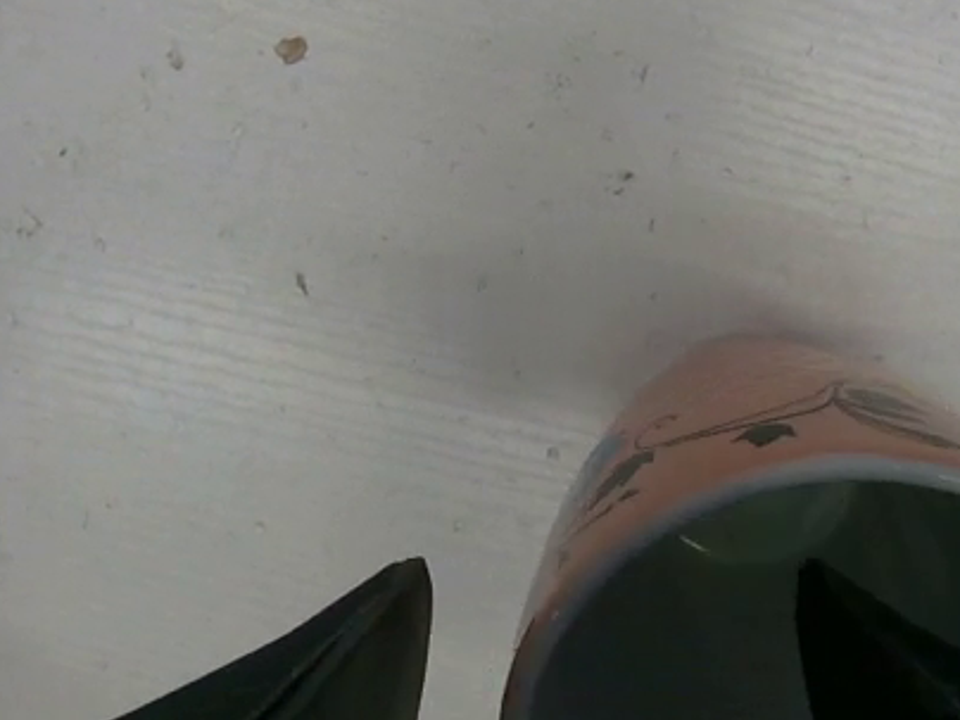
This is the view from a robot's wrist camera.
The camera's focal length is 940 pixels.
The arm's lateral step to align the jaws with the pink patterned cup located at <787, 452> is 0.8 inches to the right.
